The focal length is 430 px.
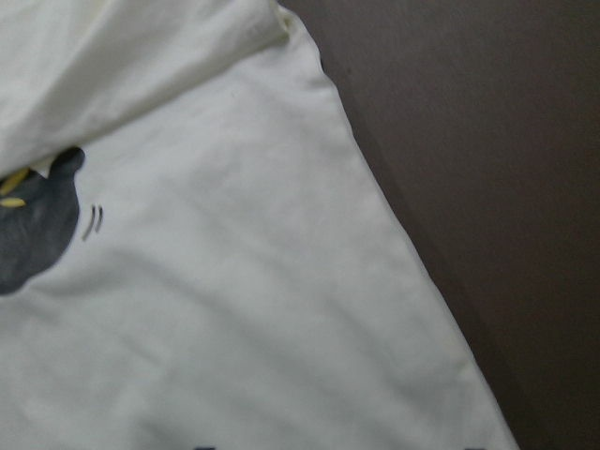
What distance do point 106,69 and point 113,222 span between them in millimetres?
93

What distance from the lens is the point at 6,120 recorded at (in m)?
0.276

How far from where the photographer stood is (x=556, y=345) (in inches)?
6.60

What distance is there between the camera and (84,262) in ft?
0.778

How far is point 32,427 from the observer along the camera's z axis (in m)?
0.232

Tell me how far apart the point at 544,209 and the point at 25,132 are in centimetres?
29.0

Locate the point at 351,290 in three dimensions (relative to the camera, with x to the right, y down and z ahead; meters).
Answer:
(0.022, 0.030, 0.195)

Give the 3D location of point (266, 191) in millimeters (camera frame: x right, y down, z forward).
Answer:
(-17, -16, 215)

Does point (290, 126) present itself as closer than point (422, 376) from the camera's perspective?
No

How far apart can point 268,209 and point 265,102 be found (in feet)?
0.187

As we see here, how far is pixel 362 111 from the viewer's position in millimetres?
210

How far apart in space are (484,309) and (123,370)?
0.580ft

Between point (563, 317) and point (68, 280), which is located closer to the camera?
point (563, 317)

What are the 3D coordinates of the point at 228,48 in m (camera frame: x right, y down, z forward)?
(-0.040, -0.096, 0.237)

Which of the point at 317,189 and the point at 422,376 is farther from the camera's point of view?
the point at 317,189

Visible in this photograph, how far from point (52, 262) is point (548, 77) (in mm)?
270

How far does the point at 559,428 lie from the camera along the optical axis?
0.533 feet

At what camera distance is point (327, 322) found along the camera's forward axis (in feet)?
0.637

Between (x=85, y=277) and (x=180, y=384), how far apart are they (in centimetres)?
8.1

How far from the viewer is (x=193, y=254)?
0.220 meters

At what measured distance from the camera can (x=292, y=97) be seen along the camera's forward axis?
0.724ft

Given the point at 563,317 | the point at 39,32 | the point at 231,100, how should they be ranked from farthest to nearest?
the point at 39,32 → the point at 231,100 → the point at 563,317

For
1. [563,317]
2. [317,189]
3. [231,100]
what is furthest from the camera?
[231,100]
